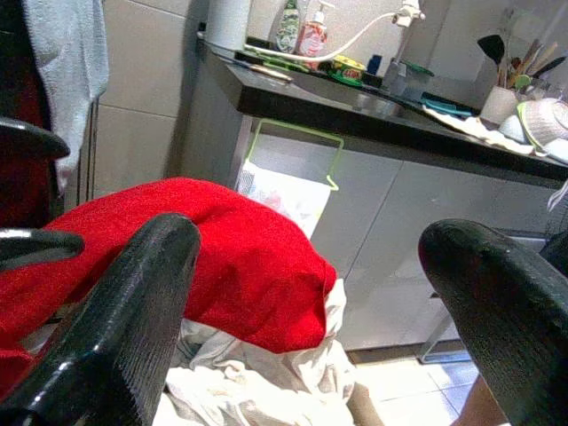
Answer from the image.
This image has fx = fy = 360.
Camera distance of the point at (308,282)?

31.7 cm

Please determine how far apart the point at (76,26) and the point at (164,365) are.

43.0 cm

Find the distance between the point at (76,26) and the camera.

38.3 cm

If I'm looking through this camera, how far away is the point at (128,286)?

6.5 cm

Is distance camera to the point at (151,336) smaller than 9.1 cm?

yes

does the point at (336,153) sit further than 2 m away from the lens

no

